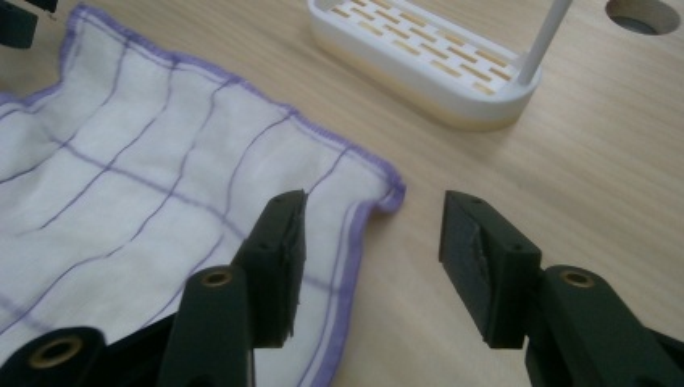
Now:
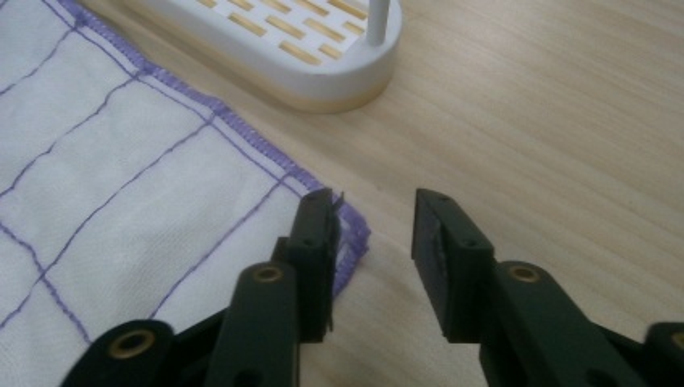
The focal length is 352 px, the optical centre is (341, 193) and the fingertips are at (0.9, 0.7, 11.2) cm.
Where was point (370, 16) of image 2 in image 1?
[522, 64]
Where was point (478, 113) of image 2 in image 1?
[596, 141]
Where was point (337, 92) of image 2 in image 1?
[491, 117]
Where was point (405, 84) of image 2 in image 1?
[535, 116]
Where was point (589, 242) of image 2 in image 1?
out of view
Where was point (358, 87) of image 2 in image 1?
[506, 114]
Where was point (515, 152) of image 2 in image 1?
[628, 171]
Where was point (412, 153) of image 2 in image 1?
[544, 165]
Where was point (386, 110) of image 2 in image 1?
[520, 133]
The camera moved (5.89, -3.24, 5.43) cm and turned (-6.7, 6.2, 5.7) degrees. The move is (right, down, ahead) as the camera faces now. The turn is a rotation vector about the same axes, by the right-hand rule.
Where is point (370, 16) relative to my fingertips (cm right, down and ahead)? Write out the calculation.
In image 1: (522, 64)
Lens distortion: small
Without the rotation = (522, 64) rotated by (6.7, -6.2, -5.7) degrees = (469, 7)
Parallax in x = 469 - 370 = 99 px
Pixels from centre = 469 - 341 = 128 px
Depth = (focal length · move right - pixels from centre · move ahead) / parallax = (352 · 5.89 - 128 · 5.43) / 99 = (2073.28 - 695.04) / 99 = 1378.24 / 99 = 13.9 cm
Right of the camera = (x - centre x) · depth / focal length = (370 - 341) · 13.9 / 352 = 1.1 cm
Down from the camera = (y - centre y) · depth / focal length = (16 - 193) · 13.9 / 352 = -7.0 cm
From the fingertips = (right, down, depth) - fingertips = (1.1, -7.0, 13.9) - (0.9, 0.7, 11.2) = (0.2, -7.7, 2.7) cm
Would the fingertips close on that exact spot? no
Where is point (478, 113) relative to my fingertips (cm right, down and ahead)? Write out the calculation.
In image 1: (596, 141)
Lens distortion: small
Without the rotation = (596, 141) rotated by (6.7, -6.2, -5.7) degrees = (540, 81)
Parallax in x = 540 - 478 = 62 px
Pixels from centre = 540 - 341 = 199 px
Depth = (focal length · move right - pixels from centre · move ahead) / parallax = (352 · 5.89 - 199 · 5.43) / 62 = (2073.28 - 1080.57) / 62 = 992.71 / 62 = 16.0 cm
Right of the camera = (x - centre x) · depth / focal length = (478 - 341) · 16.0 / 352 = 6.2 cm
Down from the camera = (y - centre y) · depth / focal length = (113 - 193) · 16.0 / 352 = -3.6 cm
From the fingertips = (right, down, depth) - fingertips = (6.2, -3.6, 16.0) - (0.9, 0.7, 11.2) = (5.3, -4.3, 4.8) cm
Would the fingertips close on that exact spot? no
